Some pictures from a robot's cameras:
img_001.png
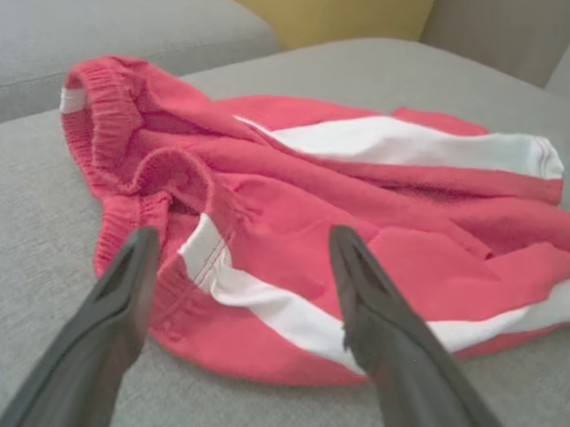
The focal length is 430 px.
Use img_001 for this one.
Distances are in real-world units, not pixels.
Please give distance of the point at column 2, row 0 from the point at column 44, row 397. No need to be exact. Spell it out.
six hundred five millimetres

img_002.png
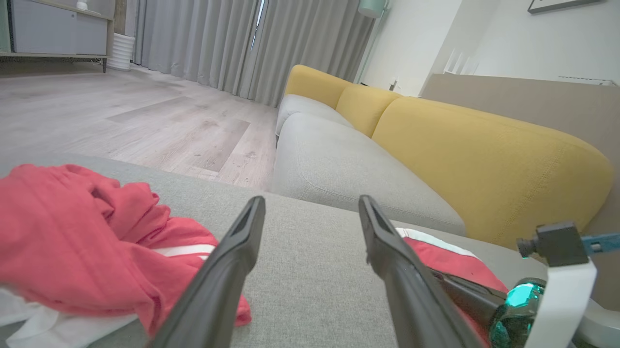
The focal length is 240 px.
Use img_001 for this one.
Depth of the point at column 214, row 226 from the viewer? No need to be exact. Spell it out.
one hundred seventy-one millimetres

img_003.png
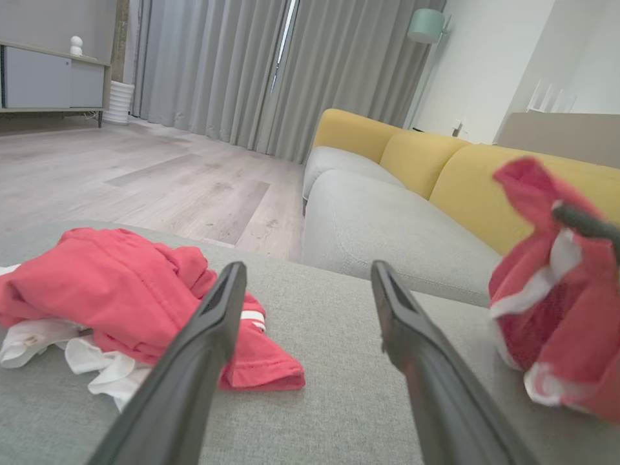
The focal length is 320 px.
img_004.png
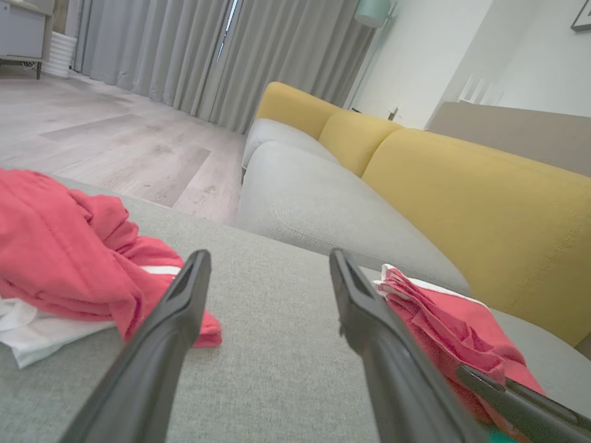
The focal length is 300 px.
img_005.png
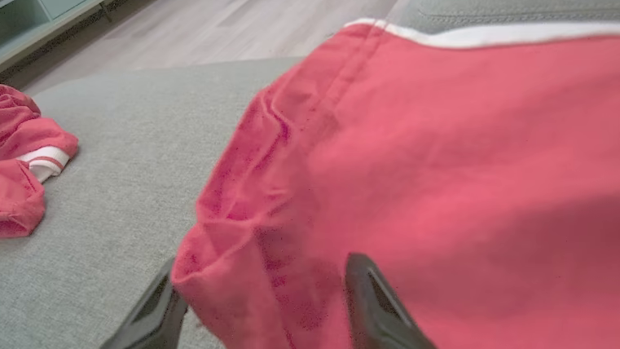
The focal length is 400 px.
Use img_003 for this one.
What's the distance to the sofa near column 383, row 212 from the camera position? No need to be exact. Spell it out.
nine hundred nineteen millimetres

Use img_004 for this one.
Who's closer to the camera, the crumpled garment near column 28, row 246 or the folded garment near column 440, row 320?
the crumpled garment

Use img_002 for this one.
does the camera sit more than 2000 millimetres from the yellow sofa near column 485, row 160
no

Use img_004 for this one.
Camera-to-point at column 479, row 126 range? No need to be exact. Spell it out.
one thousand four hundred eighty-four millimetres

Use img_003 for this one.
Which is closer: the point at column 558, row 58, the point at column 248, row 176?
the point at column 558, row 58

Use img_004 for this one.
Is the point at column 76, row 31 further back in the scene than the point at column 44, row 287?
yes

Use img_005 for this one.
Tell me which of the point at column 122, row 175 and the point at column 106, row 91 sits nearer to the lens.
the point at column 122, row 175

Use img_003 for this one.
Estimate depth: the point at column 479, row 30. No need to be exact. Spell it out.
two thousand three hundred three millimetres

